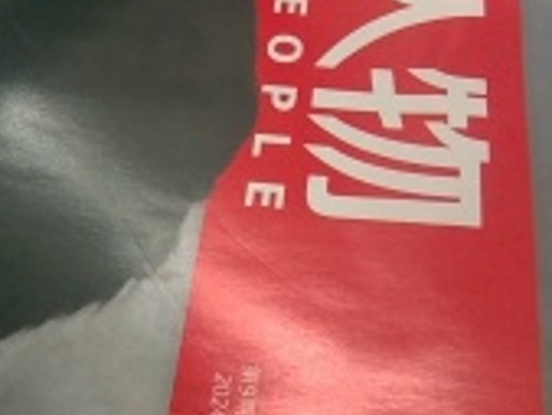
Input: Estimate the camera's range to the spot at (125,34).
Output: About 115 mm.
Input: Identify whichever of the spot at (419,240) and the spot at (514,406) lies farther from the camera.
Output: The spot at (419,240).
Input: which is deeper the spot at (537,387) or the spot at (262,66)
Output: The spot at (262,66).
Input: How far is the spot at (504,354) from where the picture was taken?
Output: About 87 mm.
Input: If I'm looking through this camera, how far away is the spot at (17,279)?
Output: About 93 mm.
